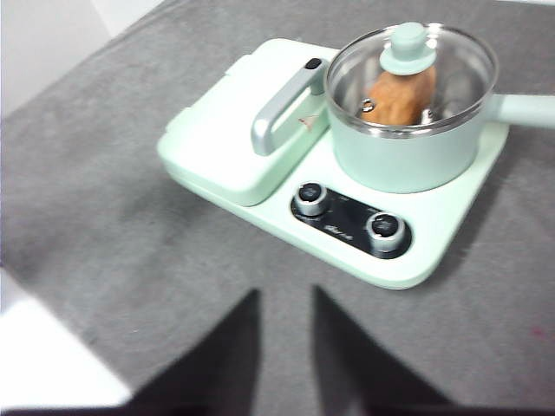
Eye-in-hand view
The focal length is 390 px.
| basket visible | NO |
| the potato z distance from camera | 372 mm |
